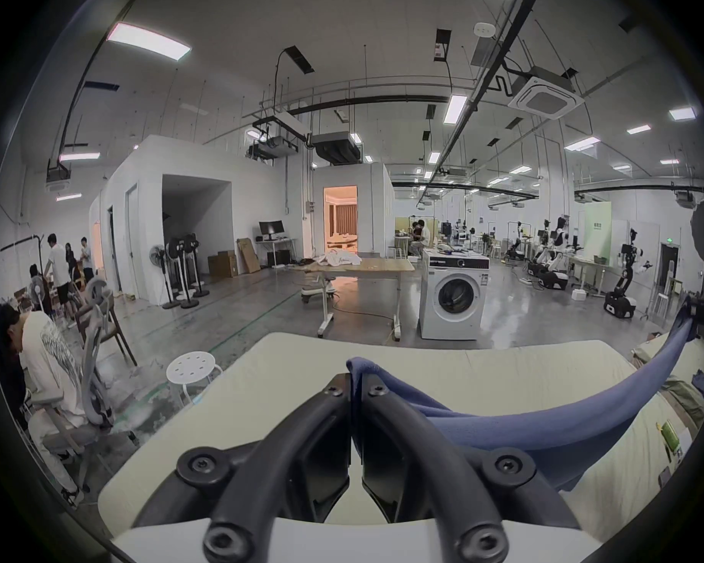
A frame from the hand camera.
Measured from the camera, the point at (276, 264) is 5.76 metres away.
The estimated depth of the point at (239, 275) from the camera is 4.92 metres.
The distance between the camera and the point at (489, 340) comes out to 1.92 metres.
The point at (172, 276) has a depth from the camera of 4.15 metres.
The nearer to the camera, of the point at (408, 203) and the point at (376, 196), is the point at (376, 196).
